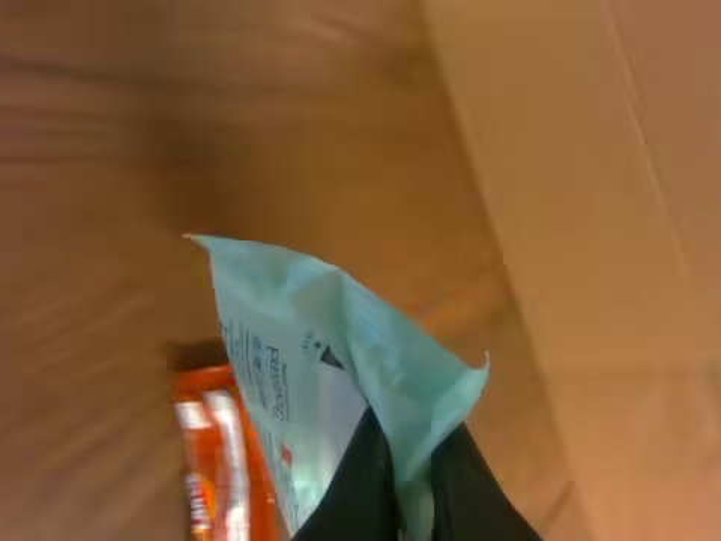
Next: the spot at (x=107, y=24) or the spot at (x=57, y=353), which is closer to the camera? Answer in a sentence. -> The spot at (x=107, y=24) and the spot at (x=57, y=353) differ in depth, and the closer of them is the spot at (x=57, y=353).
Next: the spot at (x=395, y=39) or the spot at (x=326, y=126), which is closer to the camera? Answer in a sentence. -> The spot at (x=395, y=39) and the spot at (x=326, y=126) differ in depth, and the closer of them is the spot at (x=326, y=126).
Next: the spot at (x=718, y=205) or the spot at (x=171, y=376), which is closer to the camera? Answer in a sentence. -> The spot at (x=718, y=205) and the spot at (x=171, y=376) differ in depth, and the closer of them is the spot at (x=171, y=376).
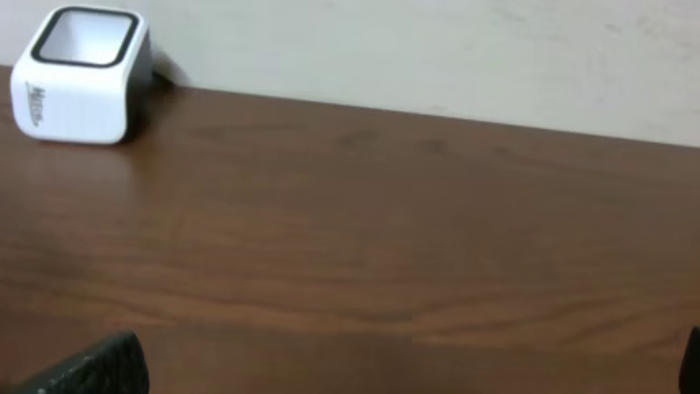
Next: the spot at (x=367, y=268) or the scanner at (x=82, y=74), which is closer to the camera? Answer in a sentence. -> The spot at (x=367, y=268) and the scanner at (x=82, y=74) differ in depth, and the closer of them is the spot at (x=367, y=268).
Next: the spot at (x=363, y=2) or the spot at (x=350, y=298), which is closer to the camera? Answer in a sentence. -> The spot at (x=363, y=2) and the spot at (x=350, y=298) differ in depth, and the closer of them is the spot at (x=350, y=298).
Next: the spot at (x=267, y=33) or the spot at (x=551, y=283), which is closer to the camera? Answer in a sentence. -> The spot at (x=267, y=33) and the spot at (x=551, y=283) differ in depth, and the closer of them is the spot at (x=551, y=283).
